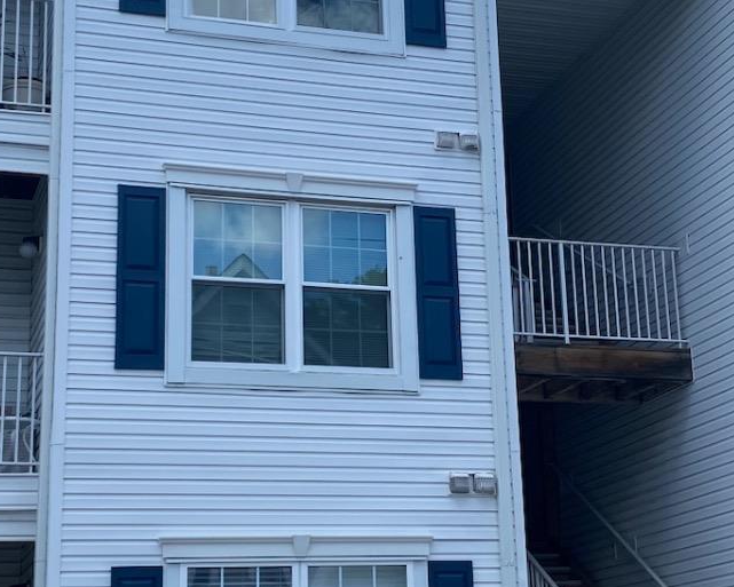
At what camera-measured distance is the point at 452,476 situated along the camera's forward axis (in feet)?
50.7

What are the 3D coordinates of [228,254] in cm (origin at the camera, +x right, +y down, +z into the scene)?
(-122, -35, 1553)

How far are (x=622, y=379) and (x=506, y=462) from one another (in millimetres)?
3317

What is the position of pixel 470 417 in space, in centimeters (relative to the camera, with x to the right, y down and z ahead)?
(93, 111, 1571)

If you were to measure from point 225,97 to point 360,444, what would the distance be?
338cm

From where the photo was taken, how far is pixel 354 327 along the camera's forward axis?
1568 centimetres

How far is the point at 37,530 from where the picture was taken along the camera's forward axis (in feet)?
48.1

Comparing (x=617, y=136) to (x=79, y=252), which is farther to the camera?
(x=617, y=136)

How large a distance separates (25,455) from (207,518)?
199 centimetres

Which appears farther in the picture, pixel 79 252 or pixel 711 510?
pixel 711 510

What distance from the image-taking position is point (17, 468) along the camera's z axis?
50.1 ft

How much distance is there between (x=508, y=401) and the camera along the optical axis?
15829 mm

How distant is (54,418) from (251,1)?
14.4ft

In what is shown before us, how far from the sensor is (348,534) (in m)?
15.0

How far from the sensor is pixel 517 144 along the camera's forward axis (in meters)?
23.9

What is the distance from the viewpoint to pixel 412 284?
15.8m

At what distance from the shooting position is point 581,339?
1777 cm

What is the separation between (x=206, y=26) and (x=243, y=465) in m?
4.05

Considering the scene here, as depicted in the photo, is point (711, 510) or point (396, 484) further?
point (711, 510)

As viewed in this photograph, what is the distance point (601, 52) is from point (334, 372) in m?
7.53

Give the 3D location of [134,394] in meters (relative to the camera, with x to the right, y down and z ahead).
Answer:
(-1.94, 0.84, 14.85)
